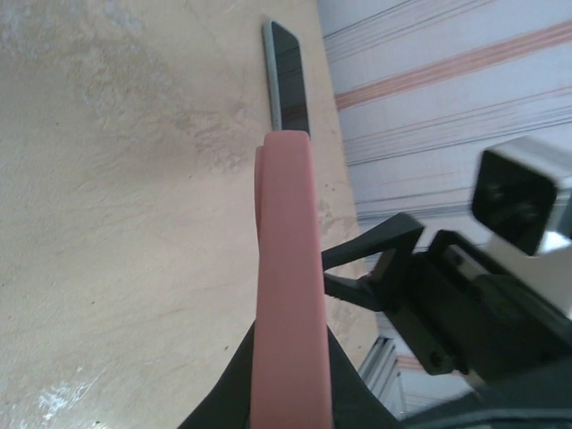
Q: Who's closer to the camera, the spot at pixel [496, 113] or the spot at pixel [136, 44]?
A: spot at pixel [136, 44]
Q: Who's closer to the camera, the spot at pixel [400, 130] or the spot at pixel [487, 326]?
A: spot at pixel [487, 326]
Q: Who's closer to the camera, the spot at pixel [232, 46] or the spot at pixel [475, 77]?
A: spot at pixel [232, 46]
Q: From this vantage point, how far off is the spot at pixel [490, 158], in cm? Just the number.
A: 15.6
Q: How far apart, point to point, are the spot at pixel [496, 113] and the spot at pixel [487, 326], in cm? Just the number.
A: 47.2
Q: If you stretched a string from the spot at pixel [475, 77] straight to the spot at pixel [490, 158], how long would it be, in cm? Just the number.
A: 46.1
